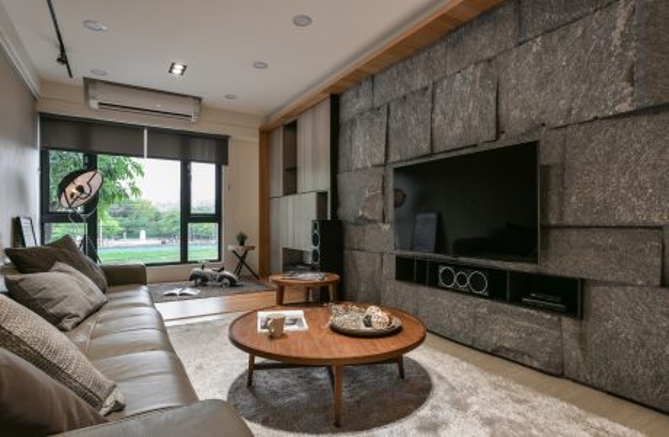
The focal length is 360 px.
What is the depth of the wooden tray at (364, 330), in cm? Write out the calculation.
Opposite edges: (332, 330), (402, 327)
Actual size ≈ 36.7 cm
Apparent size = √((402 - 332)² + (330 - 327)²) = 70 px
Distance from the camera = focal length · actual size / apparent size = 360 · 36.7 / 70 = 188.7 cm
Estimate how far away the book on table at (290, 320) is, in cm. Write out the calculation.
Opposite edges: (256, 321), (305, 320)
Actual size ≈ 29.1 cm
Apparent size = √((305 - 256)² + (321 - 320)²) = 49 px
Distance from the camera = focal length · actual size / apparent size = 360 · 29.1 / 49 = 213.8 cm
